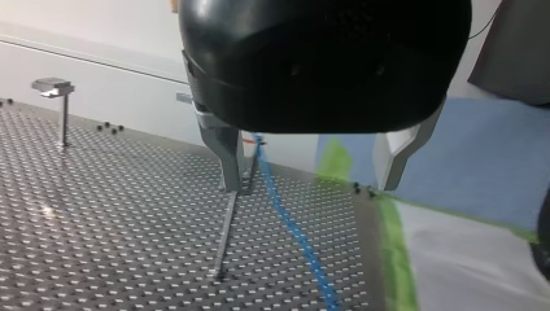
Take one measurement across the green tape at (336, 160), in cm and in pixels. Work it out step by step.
Physical size ≈ 6.7 cm
Edges: (322, 154), (351, 165)
Size in pixels = sqrt((351 - 322)^2 + (165 - 154)^2) = 31 px
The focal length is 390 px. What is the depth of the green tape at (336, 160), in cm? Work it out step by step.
Distance = focal length * physical size / size in pixels = 390 * 6.7 / 31 = 84.3 cm
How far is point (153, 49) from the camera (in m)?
1.48
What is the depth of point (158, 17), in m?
1.44
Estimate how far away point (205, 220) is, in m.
0.55
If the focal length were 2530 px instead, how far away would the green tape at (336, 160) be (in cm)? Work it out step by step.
Distance = focal length * physical size / size in pixels = 2530 * 6.7 / 31 = 546.8 cm
